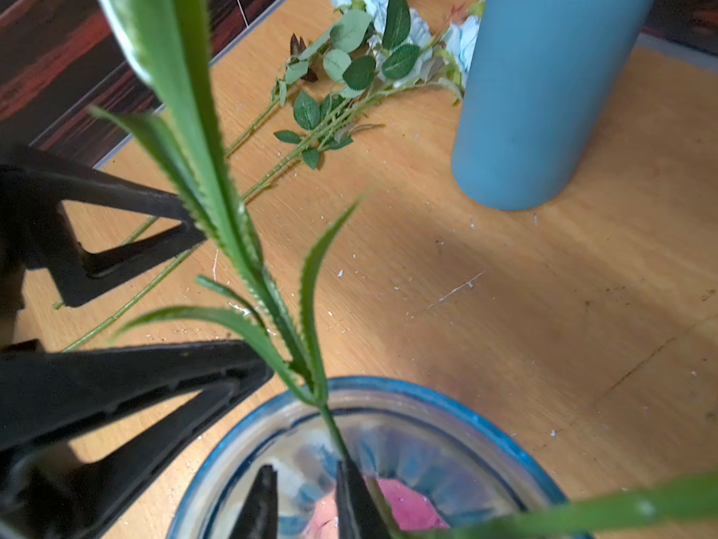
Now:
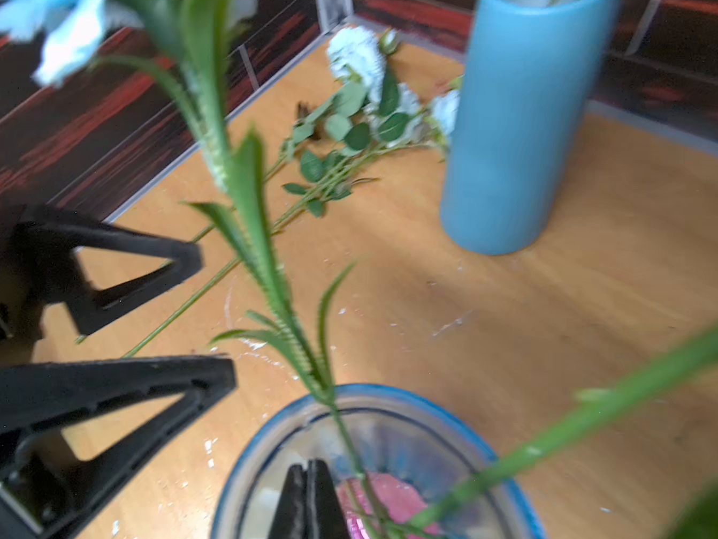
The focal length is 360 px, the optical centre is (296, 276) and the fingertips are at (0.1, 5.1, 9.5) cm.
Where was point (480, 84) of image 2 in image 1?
[504, 9]
